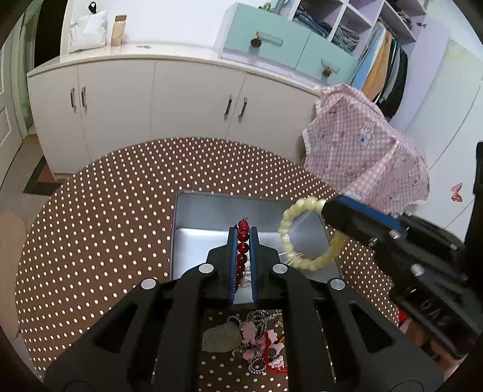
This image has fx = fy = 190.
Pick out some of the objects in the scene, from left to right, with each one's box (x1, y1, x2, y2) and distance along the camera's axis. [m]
1. white cabinet: [79, 60, 155, 160]; 0.592 m
2. white cabinet: [150, 60, 245, 139]; 0.696 m
3. gray rectangular tray: [170, 191, 341, 303]; 0.184 m
4. white cabinet: [226, 74, 316, 162]; 0.833 m
5. pink checkered cloth: [302, 84, 429, 214]; 0.707 m
6. hanging clothes: [362, 32, 392, 100]; 0.749 m

